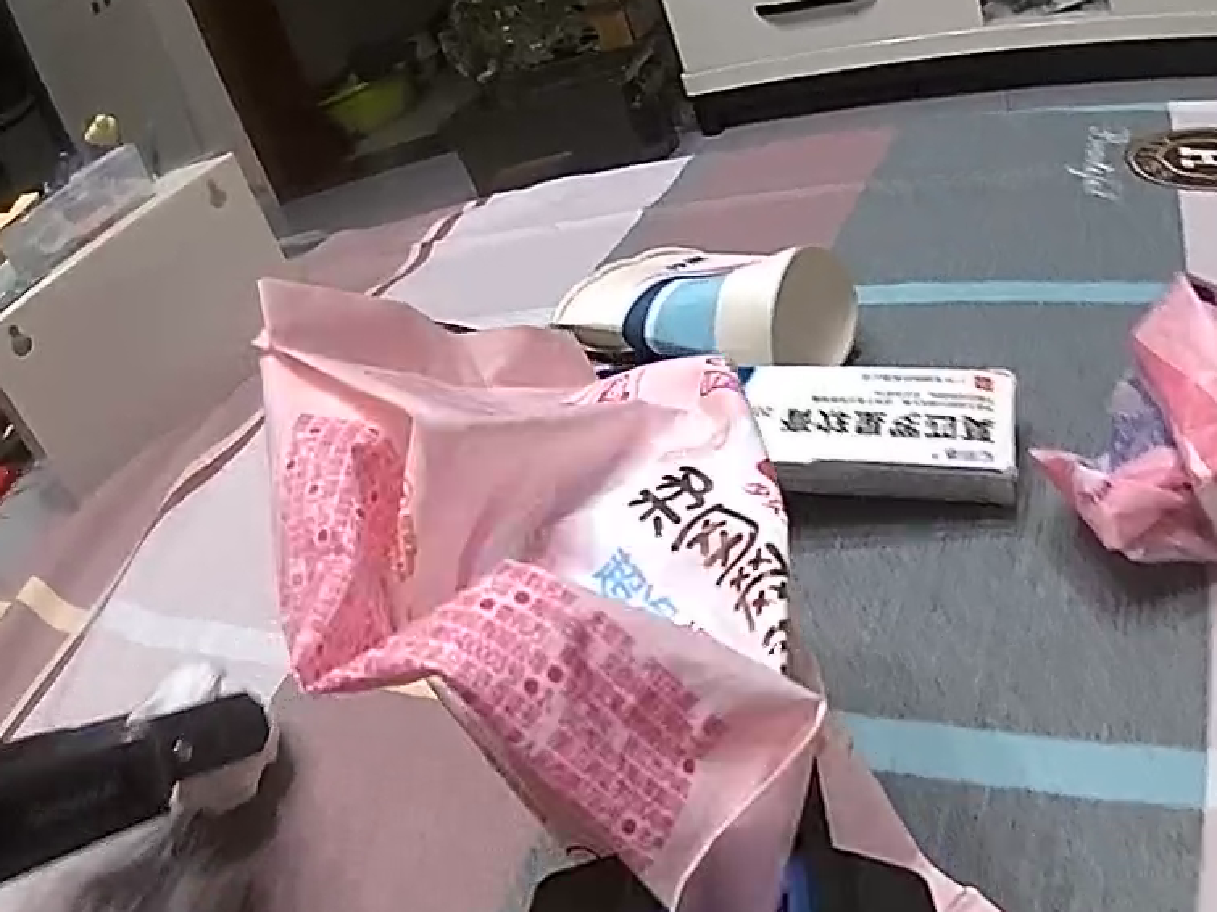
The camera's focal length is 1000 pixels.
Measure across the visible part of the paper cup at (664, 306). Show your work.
Actual size ≈ 10.8 cm
Endpoints: (558, 306), (856, 306)
Size in pixels = 856 - 558 = 298 px
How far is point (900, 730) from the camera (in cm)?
23.4
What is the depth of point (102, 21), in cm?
228.1
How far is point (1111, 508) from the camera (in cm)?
22.4
